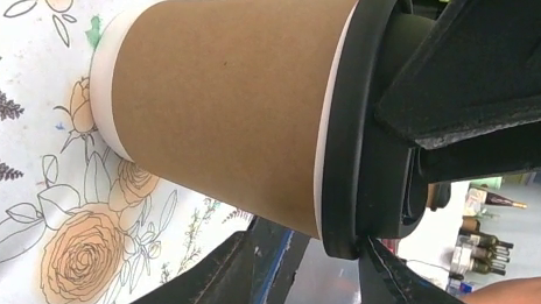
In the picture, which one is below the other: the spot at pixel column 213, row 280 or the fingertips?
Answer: the spot at pixel column 213, row 280
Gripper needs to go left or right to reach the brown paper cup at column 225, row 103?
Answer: left
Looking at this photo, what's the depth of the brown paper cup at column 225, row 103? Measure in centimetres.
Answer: 13.1
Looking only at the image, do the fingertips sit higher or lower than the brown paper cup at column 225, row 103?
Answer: lower
